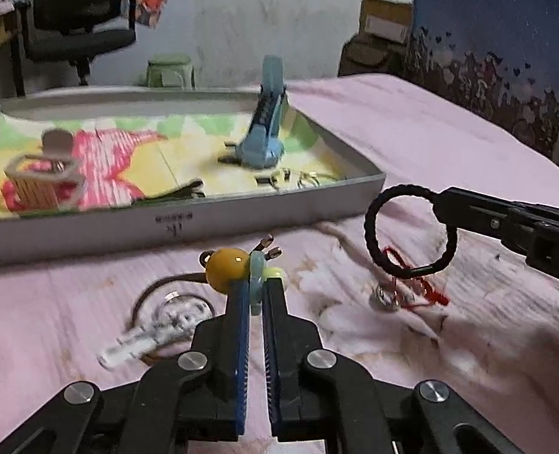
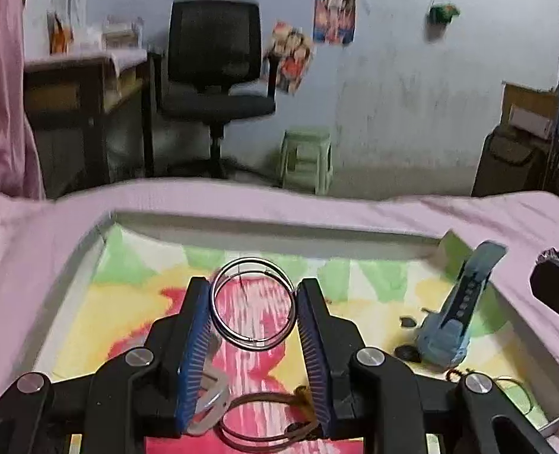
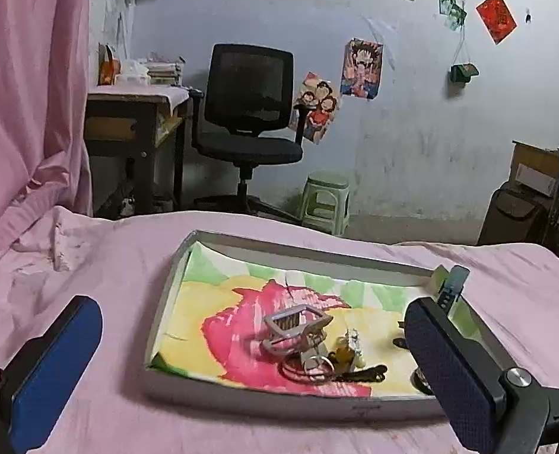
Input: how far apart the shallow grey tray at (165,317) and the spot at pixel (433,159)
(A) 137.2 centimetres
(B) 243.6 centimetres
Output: (B)
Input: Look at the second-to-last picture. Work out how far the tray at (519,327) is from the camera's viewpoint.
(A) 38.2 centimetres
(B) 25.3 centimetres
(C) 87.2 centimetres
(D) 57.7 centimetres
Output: (B)
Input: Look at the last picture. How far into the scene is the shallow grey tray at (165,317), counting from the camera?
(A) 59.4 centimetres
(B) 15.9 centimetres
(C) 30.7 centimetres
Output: (C)
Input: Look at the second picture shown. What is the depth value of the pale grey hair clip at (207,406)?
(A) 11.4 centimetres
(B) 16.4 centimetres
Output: (B)
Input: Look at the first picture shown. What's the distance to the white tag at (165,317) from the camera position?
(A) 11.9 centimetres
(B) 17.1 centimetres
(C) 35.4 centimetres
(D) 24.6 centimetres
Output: (B)
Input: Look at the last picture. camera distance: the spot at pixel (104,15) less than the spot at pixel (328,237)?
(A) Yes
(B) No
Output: (B)
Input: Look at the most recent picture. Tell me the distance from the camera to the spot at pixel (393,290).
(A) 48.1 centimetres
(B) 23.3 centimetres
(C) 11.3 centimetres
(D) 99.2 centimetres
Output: (A)
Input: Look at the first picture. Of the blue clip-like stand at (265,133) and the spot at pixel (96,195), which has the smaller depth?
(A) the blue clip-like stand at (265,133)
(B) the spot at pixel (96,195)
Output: (B)
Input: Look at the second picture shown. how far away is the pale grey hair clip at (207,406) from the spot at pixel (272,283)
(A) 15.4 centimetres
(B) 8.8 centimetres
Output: (A)
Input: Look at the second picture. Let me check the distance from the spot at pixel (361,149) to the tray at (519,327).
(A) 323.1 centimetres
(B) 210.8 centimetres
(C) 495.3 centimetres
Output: (B)
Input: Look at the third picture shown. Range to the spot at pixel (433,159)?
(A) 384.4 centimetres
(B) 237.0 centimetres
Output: (B)
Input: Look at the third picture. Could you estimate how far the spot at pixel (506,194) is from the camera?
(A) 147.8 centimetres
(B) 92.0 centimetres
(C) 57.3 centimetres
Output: (A)
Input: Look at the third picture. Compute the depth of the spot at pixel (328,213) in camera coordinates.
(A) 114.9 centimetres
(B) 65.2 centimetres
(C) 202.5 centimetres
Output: (C)
